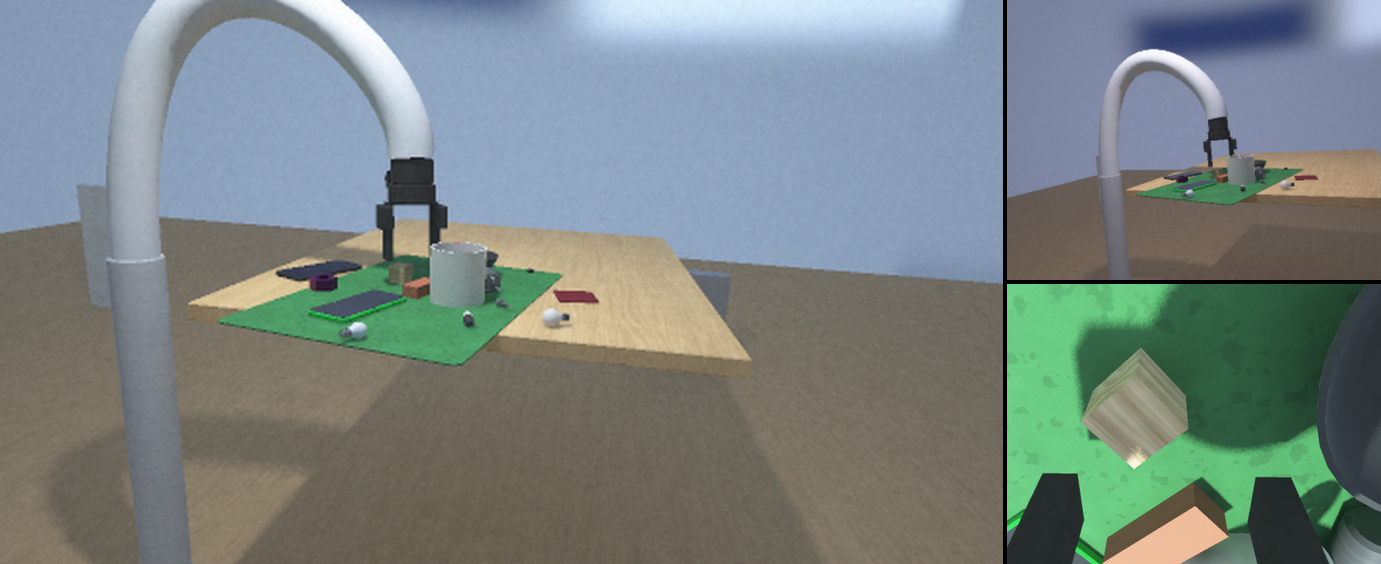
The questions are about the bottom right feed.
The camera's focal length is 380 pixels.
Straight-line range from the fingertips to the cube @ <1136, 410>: 4 centimetres.
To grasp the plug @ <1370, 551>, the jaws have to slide right.
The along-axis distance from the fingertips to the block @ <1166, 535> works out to 3 centimetres.
